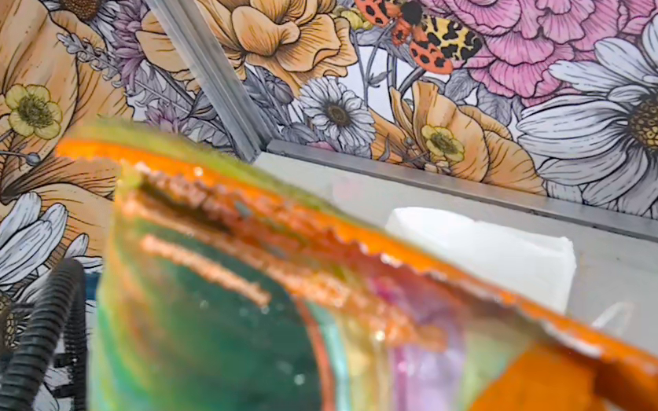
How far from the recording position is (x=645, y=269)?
52.8cm

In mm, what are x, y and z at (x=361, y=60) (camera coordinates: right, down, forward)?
(44, -162, 673)

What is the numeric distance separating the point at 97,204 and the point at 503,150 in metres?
0.539

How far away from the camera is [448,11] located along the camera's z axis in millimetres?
548

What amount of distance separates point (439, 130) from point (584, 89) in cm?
20.2

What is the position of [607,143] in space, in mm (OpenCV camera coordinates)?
(298, -60, 545)

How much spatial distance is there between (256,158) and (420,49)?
40.8 cm

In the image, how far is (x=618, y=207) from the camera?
1.969 feet

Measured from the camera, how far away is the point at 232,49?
2.676 ft

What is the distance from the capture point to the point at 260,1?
0.706 meters

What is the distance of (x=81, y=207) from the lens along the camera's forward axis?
2.420 ft

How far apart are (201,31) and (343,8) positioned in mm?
263

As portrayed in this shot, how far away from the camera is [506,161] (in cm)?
65.0

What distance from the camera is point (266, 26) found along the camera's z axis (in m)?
0.736

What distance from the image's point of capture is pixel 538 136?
593 mm

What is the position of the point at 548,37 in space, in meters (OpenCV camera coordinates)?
(0.210, -0.146, 0.500)
